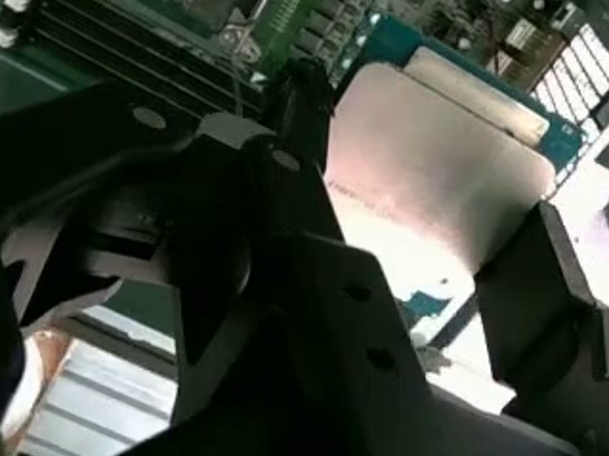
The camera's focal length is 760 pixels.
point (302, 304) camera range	0.085 meters.
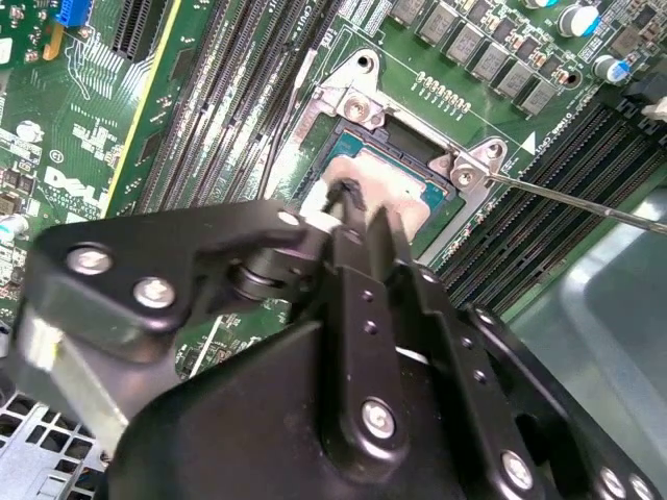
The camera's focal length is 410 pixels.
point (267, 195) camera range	0.162 meters.
